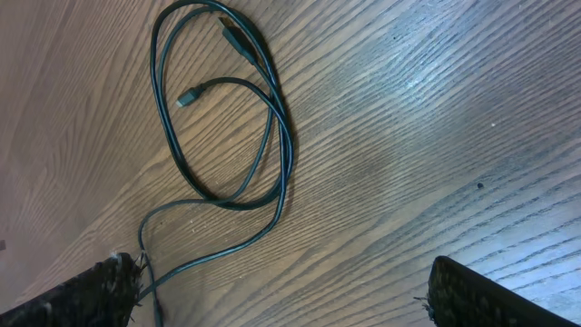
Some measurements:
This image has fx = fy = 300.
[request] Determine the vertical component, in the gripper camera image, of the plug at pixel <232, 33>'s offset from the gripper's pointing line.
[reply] 6.8 cm up
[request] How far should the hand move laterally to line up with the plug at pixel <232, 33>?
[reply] 4.6 cm to the left
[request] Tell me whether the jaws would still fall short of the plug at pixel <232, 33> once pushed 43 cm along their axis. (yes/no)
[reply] No
